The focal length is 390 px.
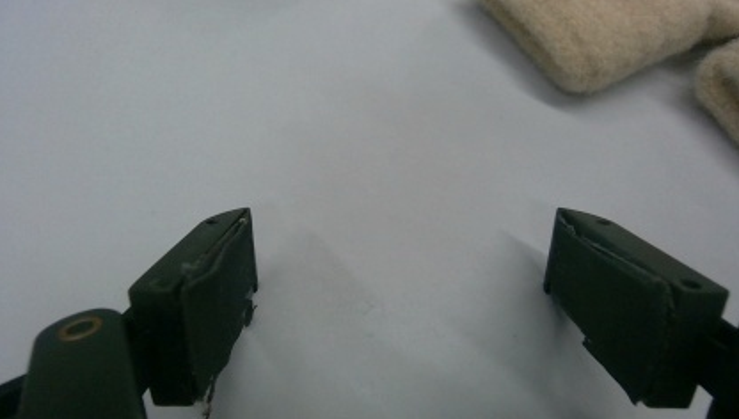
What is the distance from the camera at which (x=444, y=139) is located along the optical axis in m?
0.13

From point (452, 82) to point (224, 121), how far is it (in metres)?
0.08

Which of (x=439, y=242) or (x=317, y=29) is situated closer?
(x=439, y=242)

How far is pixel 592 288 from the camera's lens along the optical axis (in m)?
0.07

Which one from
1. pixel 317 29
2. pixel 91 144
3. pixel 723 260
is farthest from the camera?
pixel 317 29

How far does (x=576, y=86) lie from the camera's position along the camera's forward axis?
0.416ft

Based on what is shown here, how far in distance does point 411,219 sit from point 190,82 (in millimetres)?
96

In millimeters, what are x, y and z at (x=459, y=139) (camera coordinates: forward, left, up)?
(128, -30, 23)

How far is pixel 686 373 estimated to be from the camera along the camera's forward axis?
0.06m

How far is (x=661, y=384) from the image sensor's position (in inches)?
2.44

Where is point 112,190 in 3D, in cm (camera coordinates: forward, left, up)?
(12.0, 8.0, 0.6)

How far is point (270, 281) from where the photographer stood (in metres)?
0.11

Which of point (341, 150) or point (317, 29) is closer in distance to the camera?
point (341, 150)

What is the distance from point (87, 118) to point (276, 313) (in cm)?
10.0

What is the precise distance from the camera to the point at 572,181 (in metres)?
0.12

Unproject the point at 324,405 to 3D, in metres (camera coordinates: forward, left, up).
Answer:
(0.091, 0.011, -0.047)

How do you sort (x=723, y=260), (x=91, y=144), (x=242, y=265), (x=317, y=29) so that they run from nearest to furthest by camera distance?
(x=242, y=265)
(x=723, y=260)
(x=91, y=144)
(x=317, y=29)

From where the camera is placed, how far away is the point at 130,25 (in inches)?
6.18

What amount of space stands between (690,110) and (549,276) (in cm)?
8.9

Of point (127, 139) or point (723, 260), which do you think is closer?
point (723, 260)

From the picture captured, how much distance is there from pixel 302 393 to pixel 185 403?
0.115ft

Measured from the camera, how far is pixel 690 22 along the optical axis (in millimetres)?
123

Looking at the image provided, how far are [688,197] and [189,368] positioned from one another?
0.14m
